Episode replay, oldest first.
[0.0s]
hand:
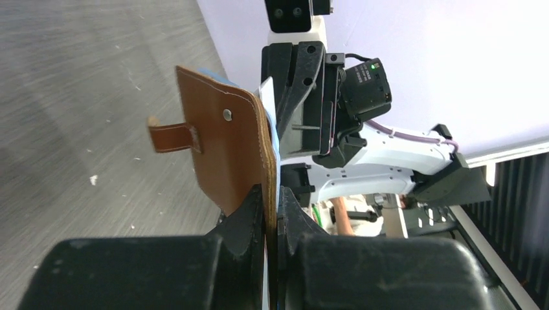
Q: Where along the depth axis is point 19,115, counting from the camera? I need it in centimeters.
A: 20.5 centimeters
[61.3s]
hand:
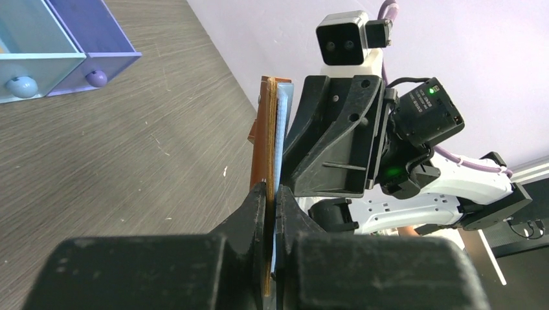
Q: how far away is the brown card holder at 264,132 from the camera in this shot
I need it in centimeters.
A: 12.2 centimeters
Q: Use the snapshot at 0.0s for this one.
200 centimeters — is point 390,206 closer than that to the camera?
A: yes
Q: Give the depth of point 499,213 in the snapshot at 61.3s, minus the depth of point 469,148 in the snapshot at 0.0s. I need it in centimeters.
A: -37.5 centimeters
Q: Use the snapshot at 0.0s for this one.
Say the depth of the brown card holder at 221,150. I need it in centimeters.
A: 16.5 centimeters
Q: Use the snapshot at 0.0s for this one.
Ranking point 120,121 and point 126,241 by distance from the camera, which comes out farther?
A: point 120,121
